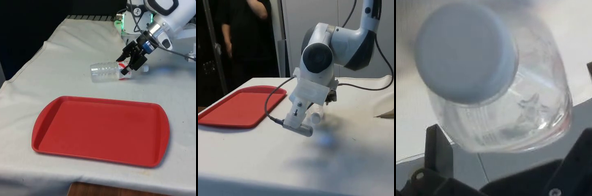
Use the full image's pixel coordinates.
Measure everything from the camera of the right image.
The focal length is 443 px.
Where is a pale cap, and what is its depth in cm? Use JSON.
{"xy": [466, 50], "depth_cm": 14.2}
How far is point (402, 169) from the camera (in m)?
1.32
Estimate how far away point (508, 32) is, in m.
0.14
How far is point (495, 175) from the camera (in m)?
1.27
